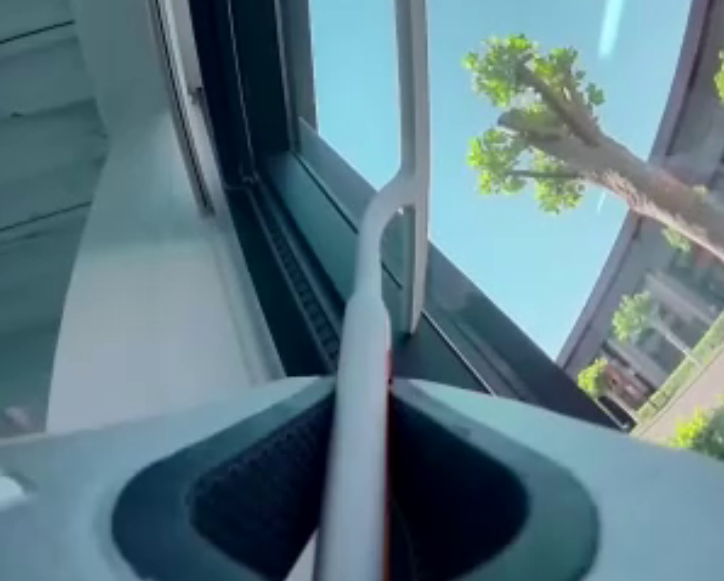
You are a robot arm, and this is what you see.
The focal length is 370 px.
Tell me the distance between the camera and the handle near (360, 450). Use cm. Leave out the unit.
=> 9.9
In this picture, how far from the camera is the point at (448, 341)? Use cm. Leave out the unit.
=> 26.2
Which lies at a shorter distance from the camera: the point at (37, 309) or the point at (98, 378)?
=> point at (98, 378)
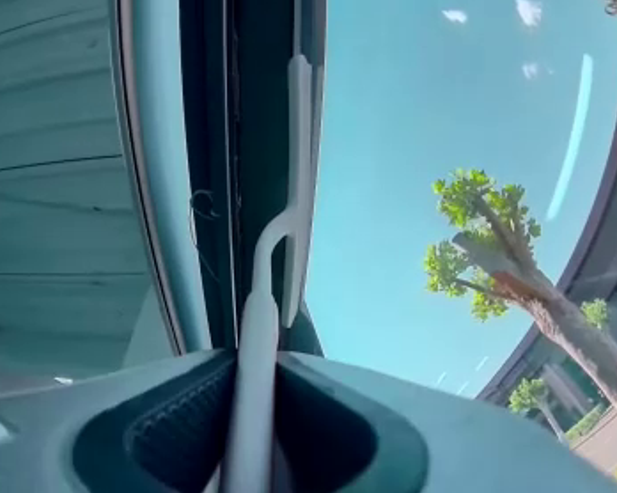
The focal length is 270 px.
Tell me the distance between the camera and the point at (250, 233). Use cm. Leave out the unit.
=> 24.9
In this picture, how far from the camera is the point at (222, 70)? Use cm. Leave out the unit.
=> 16.2
Which lies at a shorter distance from the camera: the point at (224, 39) or the point at (52, 289)?
=> point at (224, 39)
